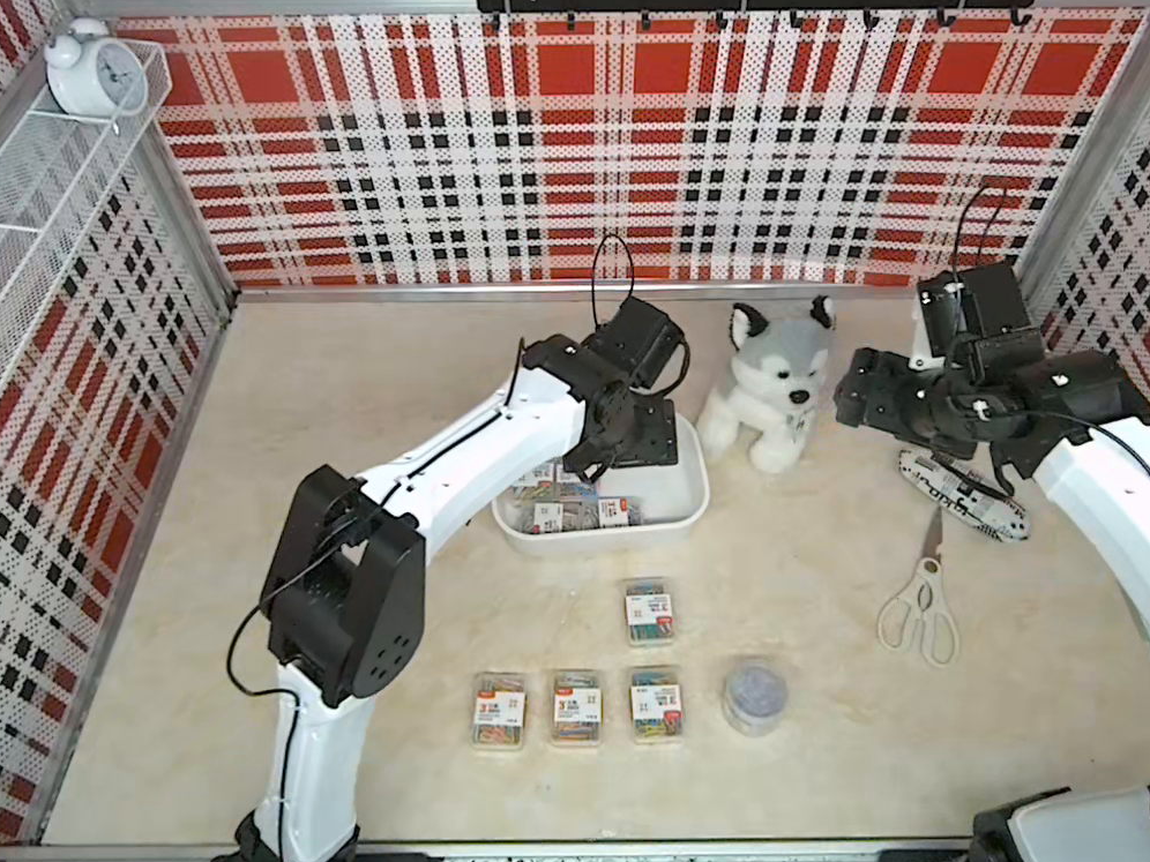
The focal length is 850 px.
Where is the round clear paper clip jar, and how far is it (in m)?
(753, 696), 0.842 m
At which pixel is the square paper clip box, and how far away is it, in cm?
(656, 697), 84.4 cm
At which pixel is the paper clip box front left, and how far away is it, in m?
(577, 695), 0.846 m
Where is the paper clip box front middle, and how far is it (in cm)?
(502, 696), 84.7 cm
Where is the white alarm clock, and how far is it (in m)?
(90, 72), 0.810 m
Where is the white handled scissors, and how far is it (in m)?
(925, 607), 0.923 m
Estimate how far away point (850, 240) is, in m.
1.241
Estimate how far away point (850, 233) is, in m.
1.237
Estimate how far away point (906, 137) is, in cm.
110.0
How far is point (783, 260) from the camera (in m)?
1.274
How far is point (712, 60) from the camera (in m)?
1.010
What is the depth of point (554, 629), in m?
0.913
